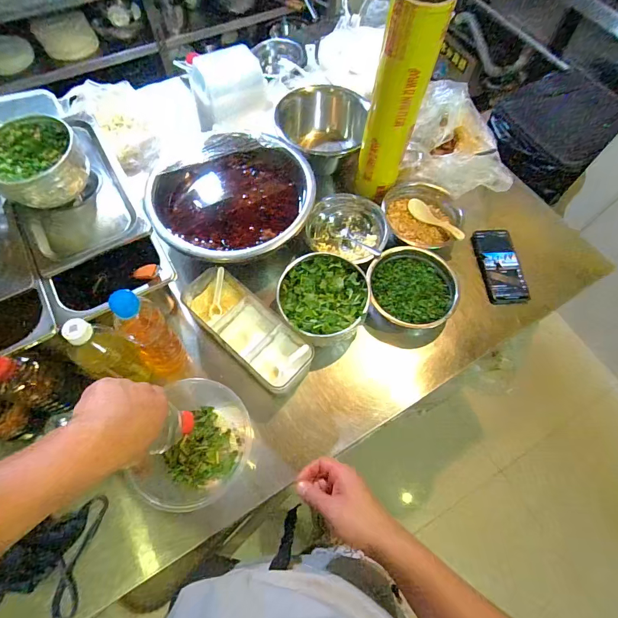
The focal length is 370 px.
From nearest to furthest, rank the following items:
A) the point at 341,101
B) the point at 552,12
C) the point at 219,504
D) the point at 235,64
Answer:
the point at 219,504, the point at 341,101, the point at 235,64, the point at 552,12

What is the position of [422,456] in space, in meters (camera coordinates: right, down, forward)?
(0.466, 0.607, 1.532)

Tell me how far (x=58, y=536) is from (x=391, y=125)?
802 mm

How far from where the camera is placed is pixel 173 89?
3.526 ft

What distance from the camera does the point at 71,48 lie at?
1651 mm

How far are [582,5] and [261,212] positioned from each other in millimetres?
1825

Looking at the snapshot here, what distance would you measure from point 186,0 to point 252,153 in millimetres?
1496

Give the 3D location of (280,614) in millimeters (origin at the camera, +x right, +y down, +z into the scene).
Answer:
(-24, 260, 317)

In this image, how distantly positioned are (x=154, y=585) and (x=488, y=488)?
1.27 metres

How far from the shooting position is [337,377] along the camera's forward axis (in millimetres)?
640

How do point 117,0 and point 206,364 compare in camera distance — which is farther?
point 117,0

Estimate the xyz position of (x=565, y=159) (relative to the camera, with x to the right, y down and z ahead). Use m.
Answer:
(0.922, -0.537, 1.338)

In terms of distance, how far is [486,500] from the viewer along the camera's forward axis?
141.5 centimetres

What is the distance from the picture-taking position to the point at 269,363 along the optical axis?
0.62 meters

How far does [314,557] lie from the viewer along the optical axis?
0.56m

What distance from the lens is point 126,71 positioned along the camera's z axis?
5.515 feet

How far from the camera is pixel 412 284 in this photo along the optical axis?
67.1cm

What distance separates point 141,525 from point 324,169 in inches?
29.63

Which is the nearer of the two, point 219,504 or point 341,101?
point 219,504

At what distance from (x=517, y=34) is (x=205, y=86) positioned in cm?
174.9

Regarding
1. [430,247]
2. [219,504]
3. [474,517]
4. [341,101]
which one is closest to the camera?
[219,504]

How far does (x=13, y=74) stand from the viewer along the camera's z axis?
160.3cm

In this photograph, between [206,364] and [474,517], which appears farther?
[474,517]
